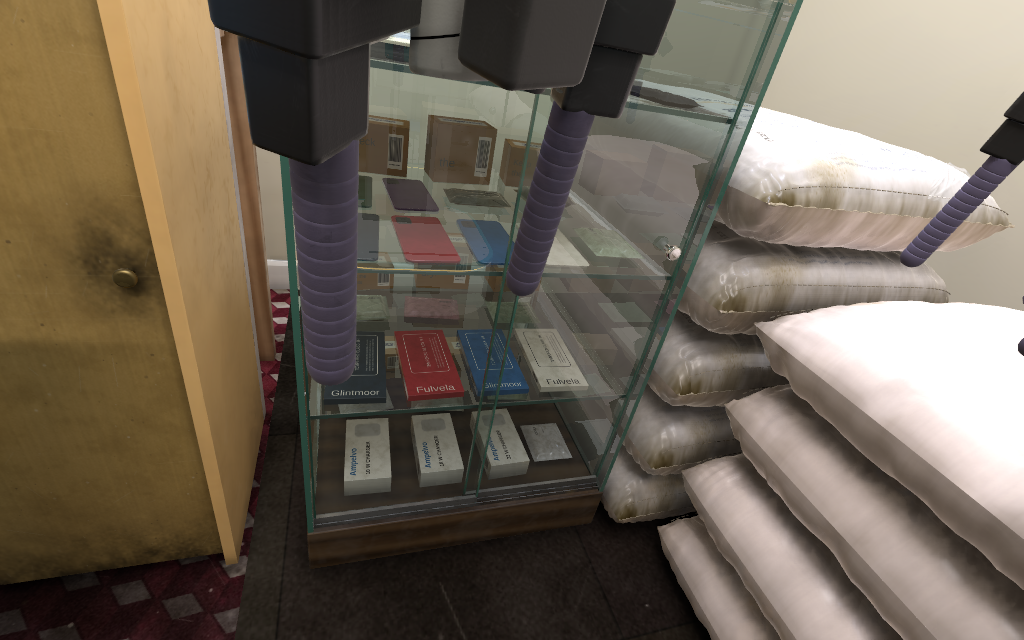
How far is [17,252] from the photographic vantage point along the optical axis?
490 mm

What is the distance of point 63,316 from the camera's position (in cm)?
53.6

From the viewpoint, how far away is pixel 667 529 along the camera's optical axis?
0.91 metres

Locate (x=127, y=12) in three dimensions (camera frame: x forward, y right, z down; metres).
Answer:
(0.414, -0.331, -0.265)

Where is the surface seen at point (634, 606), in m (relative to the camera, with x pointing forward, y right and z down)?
(0.876, 0.223, 0.522)

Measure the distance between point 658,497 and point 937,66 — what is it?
112.3 cm

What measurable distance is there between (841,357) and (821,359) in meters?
0.02

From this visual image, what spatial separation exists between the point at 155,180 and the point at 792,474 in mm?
829

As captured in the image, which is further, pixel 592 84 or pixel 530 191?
pixel 530 191

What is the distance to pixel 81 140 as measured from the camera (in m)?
0.46

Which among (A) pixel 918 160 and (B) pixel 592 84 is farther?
(A) pixel 918 160

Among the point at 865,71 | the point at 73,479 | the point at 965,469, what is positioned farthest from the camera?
the point at 865,71

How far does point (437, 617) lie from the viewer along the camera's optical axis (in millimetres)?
802

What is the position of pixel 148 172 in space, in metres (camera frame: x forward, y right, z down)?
(0.475, -0.359, -0.146)

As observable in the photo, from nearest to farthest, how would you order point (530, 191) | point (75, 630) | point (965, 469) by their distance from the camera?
point (530, 191) → point (965, 469) → point (75, 630)

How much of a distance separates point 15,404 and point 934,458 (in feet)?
3.35

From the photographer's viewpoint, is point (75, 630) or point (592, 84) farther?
point (75, 630)

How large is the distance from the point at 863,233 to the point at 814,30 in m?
0.99

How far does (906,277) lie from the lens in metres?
0.79

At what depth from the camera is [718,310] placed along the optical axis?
68.8cm

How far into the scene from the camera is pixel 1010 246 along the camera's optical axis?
94.7cm

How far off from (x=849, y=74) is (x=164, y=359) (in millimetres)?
1610

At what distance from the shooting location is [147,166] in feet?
1.55
